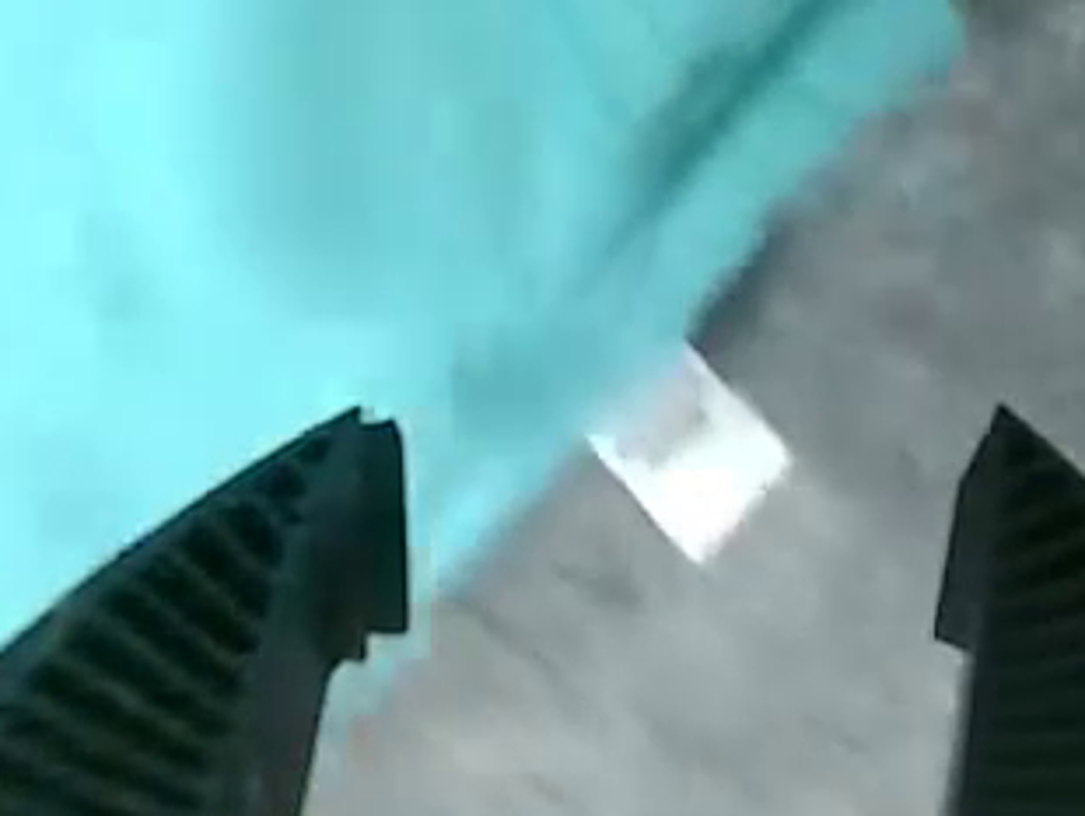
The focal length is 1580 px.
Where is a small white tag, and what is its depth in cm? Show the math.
Location: (687, 450)
Edge pixels: (638, 400), (747, 509)
Size in the image = √((747 - 638)² + (509 - 400)²) = 154 px
Real size ≈ 1.5 cm
Distance from the camera = focal length · real size / size in the image = 1580 · 1.5 / 154 = 15.4 cm
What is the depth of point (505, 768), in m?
0.165
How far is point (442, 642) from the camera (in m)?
0.162
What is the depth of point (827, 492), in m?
0.147
